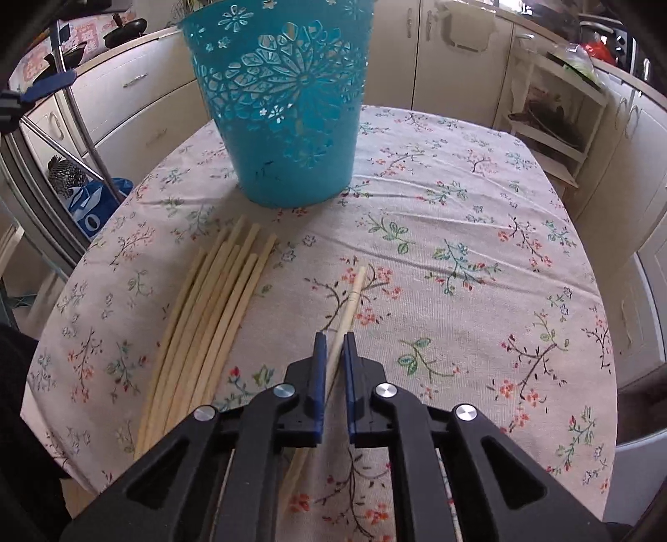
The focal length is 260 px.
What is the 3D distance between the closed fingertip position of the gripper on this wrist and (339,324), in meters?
0.015

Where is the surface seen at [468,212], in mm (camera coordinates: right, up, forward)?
(109, 55, 186)

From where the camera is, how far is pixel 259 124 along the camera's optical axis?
0.422 feet

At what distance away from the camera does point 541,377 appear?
0.108 metres

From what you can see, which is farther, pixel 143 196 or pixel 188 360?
pixel 143 196

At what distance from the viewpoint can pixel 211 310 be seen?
143 millimetres

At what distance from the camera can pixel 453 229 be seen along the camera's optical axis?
6.89 inches

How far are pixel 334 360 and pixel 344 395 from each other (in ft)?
0.063

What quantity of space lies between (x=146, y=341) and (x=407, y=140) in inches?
12.22

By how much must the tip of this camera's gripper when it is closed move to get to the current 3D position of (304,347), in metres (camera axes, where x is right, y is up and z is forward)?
(-0.018, 0.001, 0.001)

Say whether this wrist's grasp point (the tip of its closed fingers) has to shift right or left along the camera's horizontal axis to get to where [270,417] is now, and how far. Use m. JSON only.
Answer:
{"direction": "left", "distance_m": 0.020}

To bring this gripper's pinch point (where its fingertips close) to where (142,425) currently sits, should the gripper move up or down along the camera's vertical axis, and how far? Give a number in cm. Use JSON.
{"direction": "down", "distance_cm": 4.7}

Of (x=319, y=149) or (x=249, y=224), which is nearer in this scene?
(x=319, y=149)

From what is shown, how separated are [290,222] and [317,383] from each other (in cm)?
13.0

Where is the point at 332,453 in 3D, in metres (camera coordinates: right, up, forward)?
(-0.001, -0.080, 0.099)

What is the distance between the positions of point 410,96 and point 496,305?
1.091 m

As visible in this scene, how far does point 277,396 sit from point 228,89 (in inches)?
6.10

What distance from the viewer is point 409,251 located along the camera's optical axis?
165 millimetres

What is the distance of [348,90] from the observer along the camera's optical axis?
12.9 centimetres

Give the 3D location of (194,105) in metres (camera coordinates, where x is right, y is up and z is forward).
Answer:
(-0.773, 0.955, 1.013)

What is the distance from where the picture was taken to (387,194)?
19.8 centimetres

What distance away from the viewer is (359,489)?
0.287ft

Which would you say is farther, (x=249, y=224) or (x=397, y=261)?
(x=249, y=224)

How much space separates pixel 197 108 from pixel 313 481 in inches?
63.12

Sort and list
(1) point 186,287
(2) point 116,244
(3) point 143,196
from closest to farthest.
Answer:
(1) point 186,287, (2) point 116,244, (3) point 143,196

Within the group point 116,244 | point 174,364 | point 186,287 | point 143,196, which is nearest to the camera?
point 174,364

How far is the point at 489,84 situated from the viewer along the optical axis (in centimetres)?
66.6
